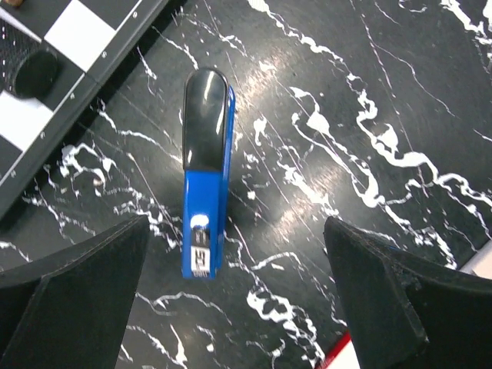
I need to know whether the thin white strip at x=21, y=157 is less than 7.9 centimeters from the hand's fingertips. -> No
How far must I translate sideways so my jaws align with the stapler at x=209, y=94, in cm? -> 1.7 centimeters to the left, roughly.
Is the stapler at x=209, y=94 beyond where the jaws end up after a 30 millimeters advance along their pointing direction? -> Yes
